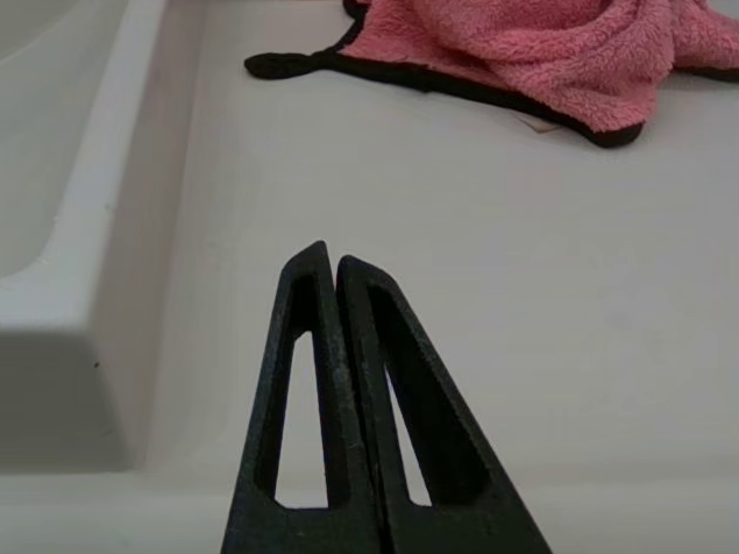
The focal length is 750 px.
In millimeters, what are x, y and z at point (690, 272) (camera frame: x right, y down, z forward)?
(108, -1, 266)

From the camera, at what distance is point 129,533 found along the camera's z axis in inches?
6.81

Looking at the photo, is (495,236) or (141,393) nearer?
(141,393)

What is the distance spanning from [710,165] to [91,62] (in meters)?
0.286

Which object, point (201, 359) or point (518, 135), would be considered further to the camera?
point (518, 135)

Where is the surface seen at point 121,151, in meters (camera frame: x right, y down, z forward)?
(-0.071, -0.036, 0.208)

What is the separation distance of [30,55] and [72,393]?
29.6cm

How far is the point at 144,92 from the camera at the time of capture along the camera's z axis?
23.8cm

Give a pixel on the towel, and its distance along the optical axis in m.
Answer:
[549, 12], 0.316 m

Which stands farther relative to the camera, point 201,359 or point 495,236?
point 495,236

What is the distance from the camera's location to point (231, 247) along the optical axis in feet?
0.856

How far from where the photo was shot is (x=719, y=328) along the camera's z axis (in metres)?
0.247

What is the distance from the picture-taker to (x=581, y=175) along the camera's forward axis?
303mm

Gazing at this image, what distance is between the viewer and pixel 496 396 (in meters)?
0.221

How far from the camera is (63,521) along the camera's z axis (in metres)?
0.174

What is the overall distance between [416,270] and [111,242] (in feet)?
0.364

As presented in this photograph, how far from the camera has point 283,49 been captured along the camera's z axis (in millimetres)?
370

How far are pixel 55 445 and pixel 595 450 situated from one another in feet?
0.470
